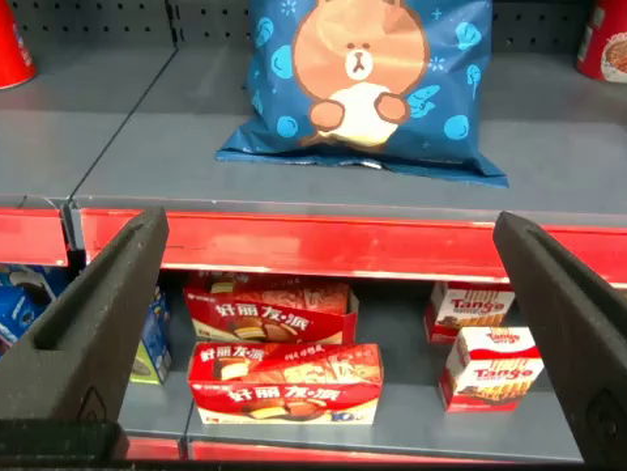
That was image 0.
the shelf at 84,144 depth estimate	13.4 inches.
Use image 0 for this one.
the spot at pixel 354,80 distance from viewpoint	12.1 inches.
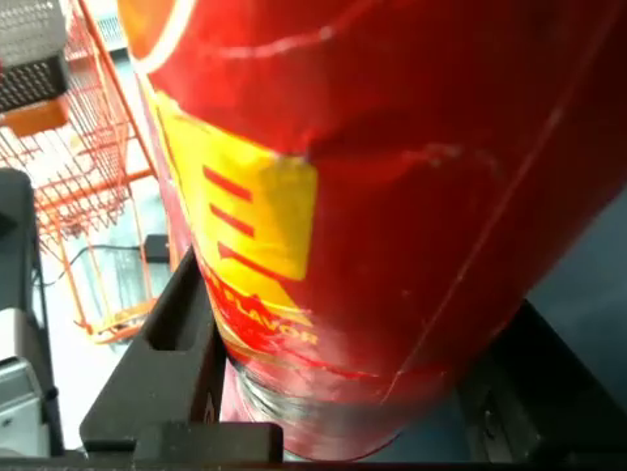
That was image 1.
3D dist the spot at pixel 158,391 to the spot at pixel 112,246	54.5 inches.
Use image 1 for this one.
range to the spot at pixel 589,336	9.3 inches.
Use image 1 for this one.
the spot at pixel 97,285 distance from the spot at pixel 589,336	50.6 inches.
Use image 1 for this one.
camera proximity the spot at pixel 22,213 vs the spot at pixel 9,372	The spot at pixel 9,372.
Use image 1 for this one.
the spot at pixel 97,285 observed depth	48.9 inches.
